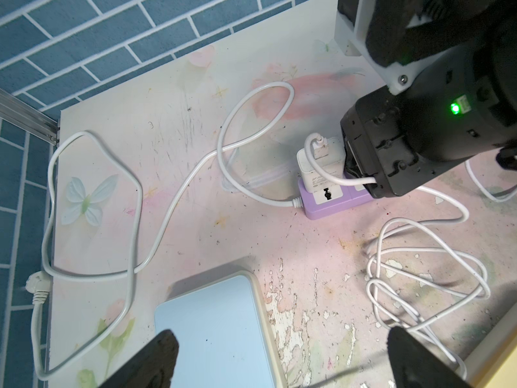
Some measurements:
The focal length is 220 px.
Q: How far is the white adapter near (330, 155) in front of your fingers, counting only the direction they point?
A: 14.8 centimetres
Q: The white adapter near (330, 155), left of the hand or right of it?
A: right
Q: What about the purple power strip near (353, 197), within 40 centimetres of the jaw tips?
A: yep
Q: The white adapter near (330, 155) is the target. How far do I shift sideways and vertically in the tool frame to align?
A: right 4.8 centimetres / up 3.4 centimetres
